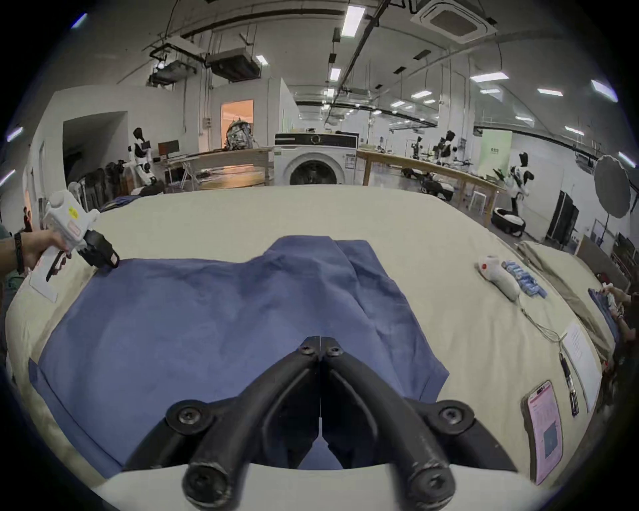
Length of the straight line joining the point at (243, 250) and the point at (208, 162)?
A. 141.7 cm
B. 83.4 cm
A. 141.7 cm
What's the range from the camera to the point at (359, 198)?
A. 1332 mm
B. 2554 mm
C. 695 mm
C. 695 mm
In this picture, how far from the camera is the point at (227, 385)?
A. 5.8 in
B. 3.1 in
A. 5.8 in
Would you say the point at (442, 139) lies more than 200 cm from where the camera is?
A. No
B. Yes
B. Yes
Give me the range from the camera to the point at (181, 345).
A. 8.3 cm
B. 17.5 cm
B. 17.5 cm
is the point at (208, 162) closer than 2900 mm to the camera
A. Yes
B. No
A. Yes
